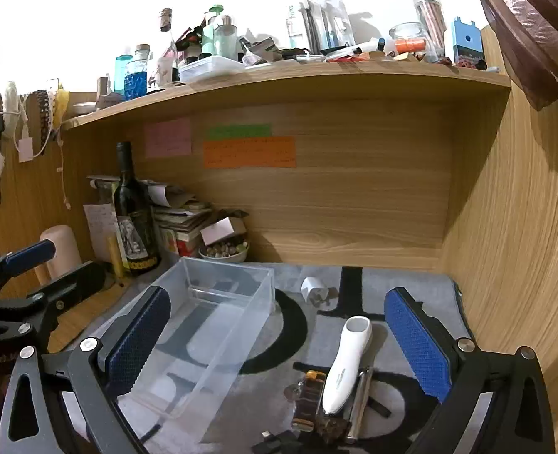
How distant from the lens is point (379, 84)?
279 millimetres

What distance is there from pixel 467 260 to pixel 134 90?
0.620 meters

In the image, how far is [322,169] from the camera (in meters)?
0.489

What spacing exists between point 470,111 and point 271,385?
1.610 ft

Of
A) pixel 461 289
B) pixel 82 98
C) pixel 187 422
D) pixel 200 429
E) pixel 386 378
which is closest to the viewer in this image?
pixel 187 422

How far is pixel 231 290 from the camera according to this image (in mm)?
409

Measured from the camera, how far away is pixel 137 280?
437 millimetres

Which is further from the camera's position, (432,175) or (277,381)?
(432,175)

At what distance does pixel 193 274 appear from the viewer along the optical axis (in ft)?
1.381

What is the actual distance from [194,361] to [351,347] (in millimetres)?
203

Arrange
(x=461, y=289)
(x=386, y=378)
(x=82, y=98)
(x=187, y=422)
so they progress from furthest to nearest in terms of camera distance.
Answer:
(x=82, y=98), (x=461, y=289), (x=386, y=378), (x=187, y=422)

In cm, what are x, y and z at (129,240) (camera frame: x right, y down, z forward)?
(-28.2, 2.8, 42.5)

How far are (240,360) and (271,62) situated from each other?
1.161ft

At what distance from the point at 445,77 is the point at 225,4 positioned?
50.4 cm

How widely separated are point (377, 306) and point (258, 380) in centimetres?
22.7

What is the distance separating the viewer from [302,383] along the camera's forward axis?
25.6cm

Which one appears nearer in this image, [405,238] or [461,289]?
[461,289]

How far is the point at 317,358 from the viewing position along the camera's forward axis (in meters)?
0.301

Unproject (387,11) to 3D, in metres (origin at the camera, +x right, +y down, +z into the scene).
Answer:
(0.222, -0.433, 0.347)

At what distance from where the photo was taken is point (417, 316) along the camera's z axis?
8.1cm

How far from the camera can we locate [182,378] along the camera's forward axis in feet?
0.868

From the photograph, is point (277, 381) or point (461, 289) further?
point (461, 289)

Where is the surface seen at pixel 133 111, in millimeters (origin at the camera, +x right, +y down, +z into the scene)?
(-235, -185, 335)
